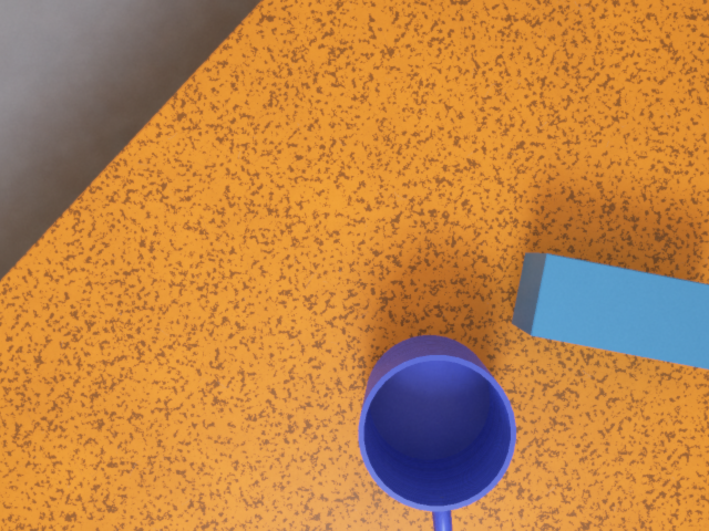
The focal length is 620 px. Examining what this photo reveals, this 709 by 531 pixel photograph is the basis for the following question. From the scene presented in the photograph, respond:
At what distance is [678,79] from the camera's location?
15.61 inches

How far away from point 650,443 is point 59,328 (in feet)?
1.328

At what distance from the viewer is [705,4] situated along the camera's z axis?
39.4 centimetres

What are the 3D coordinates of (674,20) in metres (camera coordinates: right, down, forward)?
(0.212, -0.163, 0.396)

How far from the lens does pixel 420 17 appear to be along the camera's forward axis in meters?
0.407

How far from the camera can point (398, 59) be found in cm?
40.9

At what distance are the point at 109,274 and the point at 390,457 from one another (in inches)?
8.72

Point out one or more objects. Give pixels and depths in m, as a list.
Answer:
- block (628, 311): 0.344 m
- mug (435, 426): 0.409 m

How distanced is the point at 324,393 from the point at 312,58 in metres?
0.224

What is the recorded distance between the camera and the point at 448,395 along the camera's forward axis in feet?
1.338

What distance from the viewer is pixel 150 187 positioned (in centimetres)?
42.2

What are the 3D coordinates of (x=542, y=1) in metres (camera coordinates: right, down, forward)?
(0.124, -0.175, 0.401)

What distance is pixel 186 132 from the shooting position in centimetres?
41.9

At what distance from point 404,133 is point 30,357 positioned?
29.2 centimetres

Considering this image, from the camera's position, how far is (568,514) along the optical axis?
40.8 centimetres
